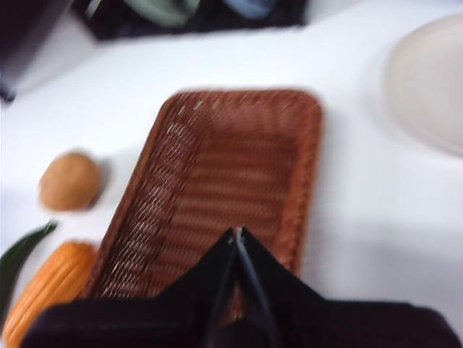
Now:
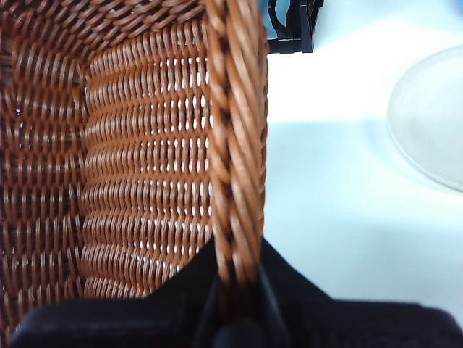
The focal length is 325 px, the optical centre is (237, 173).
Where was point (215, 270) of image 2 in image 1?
on the gripper
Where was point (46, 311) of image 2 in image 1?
on the gripper
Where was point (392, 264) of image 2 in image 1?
[392, 231]
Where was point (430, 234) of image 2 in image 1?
[432, 200]
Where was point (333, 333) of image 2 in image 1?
on the gripper
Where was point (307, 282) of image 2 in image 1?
on the gripper
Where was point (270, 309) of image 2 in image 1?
on the gripper
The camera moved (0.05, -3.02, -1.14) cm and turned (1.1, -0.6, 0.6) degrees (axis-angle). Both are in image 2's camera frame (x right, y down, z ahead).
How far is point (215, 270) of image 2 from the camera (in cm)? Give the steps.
Same point in image 1: it moves with the camera, so can't triangulate
Depth by eye ≈ 9.8 cm
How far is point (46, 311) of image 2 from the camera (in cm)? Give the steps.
Same point in image 1: it moves with the camera, so can't triangulate
Depth by eye ≈ 5.5 cm
